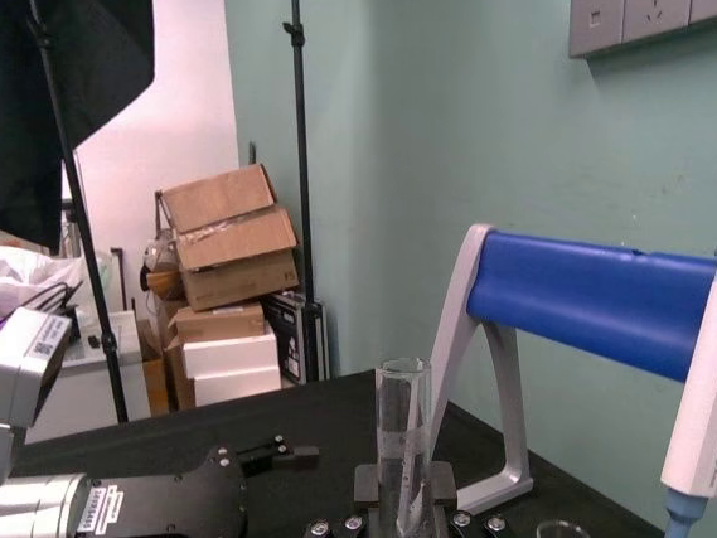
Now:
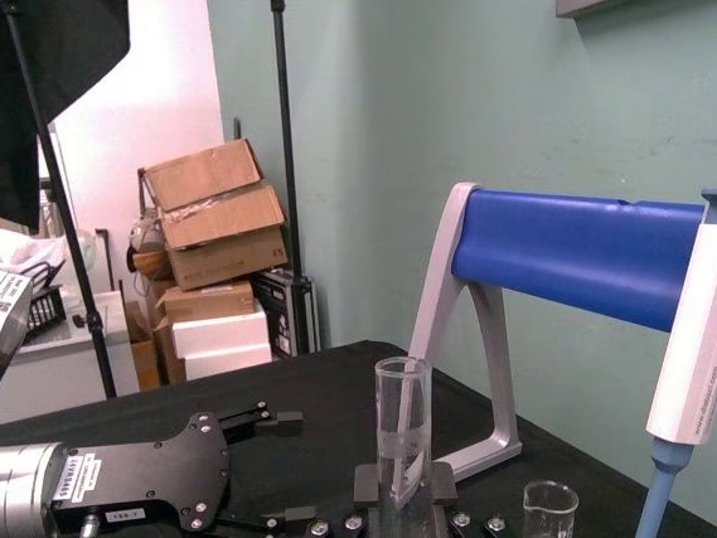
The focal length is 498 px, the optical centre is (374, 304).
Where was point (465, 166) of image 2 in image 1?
[478, 198]
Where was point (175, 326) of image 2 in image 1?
[186, 347]
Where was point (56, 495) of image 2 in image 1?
[79, 527]
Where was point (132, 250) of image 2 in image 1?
[146, 269]
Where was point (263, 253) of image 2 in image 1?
[275, 276]
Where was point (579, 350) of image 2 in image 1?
[589, 383]
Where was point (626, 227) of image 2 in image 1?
[640, 277]
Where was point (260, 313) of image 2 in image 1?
[270, 335]
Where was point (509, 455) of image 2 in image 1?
[521, 491]
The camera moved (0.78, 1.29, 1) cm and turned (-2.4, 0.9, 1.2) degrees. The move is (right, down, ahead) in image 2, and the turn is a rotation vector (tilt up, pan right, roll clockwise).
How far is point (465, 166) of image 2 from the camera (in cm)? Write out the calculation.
In image 1: (478, 198)
Lens distortion: small
Corrected for the turn = (478, 198) rotated by (2.4, -0.9, -1.2) degrees = (468, 174)
Shift in y = 174 − 166 = 8 px, too small to triangulate
Depth ≈ 99.0 cm
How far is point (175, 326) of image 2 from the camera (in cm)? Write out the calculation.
In image 1: (186, 347)
Lens distortion: small
Corrected for the turn = (186, 347) rotated by (2.4, -0.9, -1.2) degrees = (178, 330)
Shift in y = 330 − 326 = 4 px, too small to triangulate
Depth ≈ 165.5 cm
